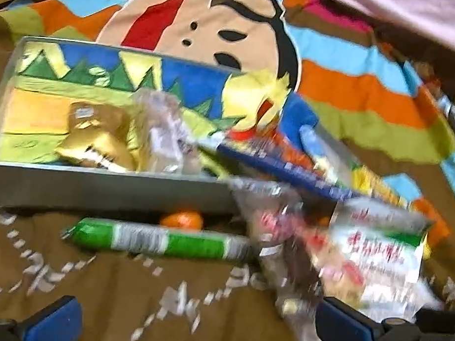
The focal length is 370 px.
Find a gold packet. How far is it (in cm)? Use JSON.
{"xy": [93, 145], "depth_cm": 27.0}
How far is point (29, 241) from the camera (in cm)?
21.5
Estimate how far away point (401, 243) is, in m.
0.304
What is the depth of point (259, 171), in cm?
30.7
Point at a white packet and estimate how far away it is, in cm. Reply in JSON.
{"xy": [380, 259], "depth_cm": 29.8}
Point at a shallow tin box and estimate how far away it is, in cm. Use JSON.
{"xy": [108, 187], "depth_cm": 23.7}
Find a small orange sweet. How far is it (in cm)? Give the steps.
Pixel: (182, 220)
Opposite edges: (161, 219), (203, 221)
Apparent span = √((203 - 161)² + (221 - 219)²) = 42 px
True span ≈ 3.2 cm
Depth = focal length × true span / apparent span = 370 × 3.2 / 42 = 28.2 cm
